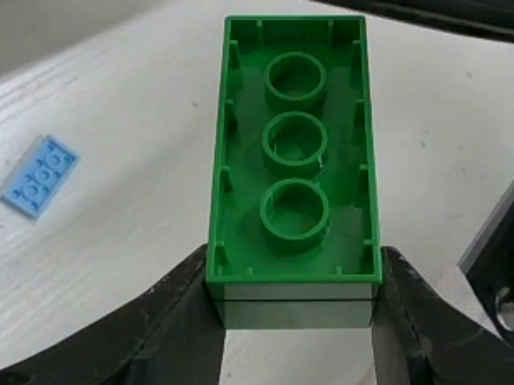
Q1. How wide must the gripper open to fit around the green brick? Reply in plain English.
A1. About 31 millimeters across.

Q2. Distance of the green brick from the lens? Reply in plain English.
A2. About 128 millimeters from the camera.

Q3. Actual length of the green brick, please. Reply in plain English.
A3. That's around 69 millimeters.

